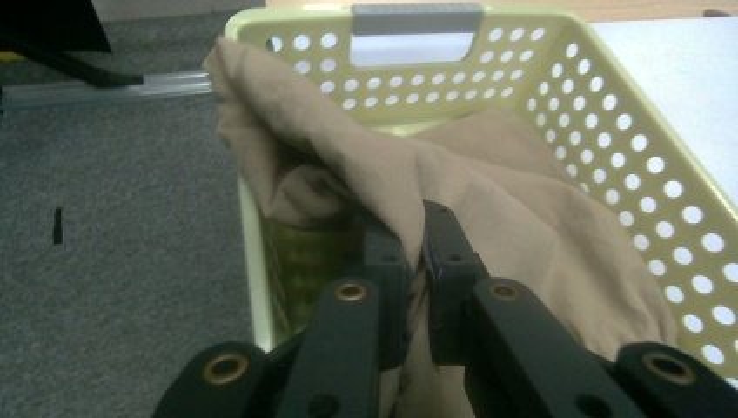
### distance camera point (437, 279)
7.9 centimeters

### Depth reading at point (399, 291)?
8.0 centimeters

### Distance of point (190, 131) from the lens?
102.5 centimeters

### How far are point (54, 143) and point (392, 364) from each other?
120.6 centimeters

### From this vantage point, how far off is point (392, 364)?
8.0 centimeters

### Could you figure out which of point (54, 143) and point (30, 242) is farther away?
point (54, 143)

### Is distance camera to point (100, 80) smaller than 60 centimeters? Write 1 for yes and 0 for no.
0

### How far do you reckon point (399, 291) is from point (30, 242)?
106.3 centimeters

